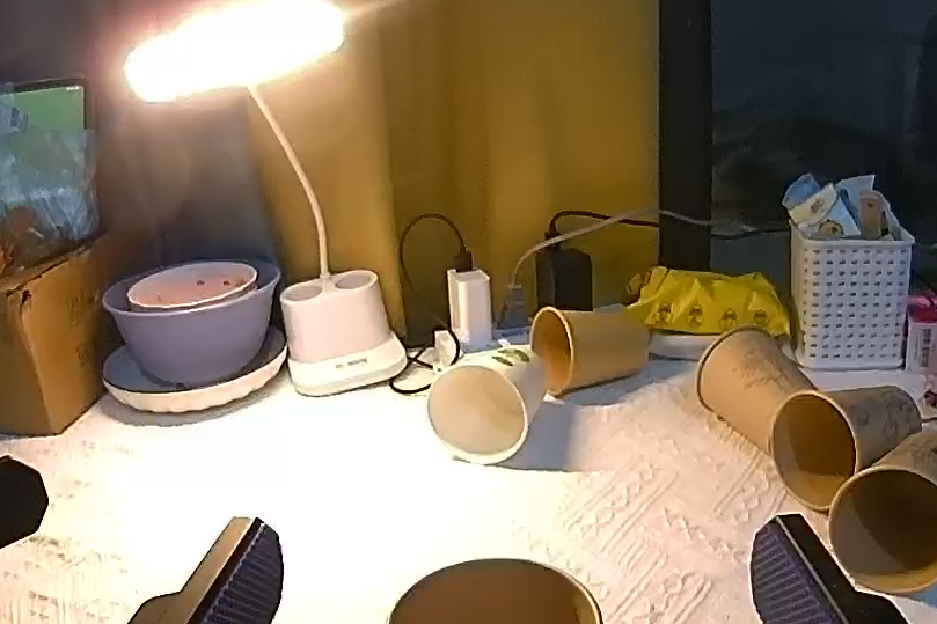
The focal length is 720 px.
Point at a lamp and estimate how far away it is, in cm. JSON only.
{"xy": [342, 346], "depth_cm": 62.5}
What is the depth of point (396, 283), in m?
0.652
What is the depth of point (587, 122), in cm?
58.5
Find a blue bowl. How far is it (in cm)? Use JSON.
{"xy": [188, 346], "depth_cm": 54.3}
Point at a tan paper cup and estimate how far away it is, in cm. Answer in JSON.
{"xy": [895, 523], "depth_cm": 35.1}
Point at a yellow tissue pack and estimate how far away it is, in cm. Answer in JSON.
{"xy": [671, 299], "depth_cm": 60.1}
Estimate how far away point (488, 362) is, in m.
0.474
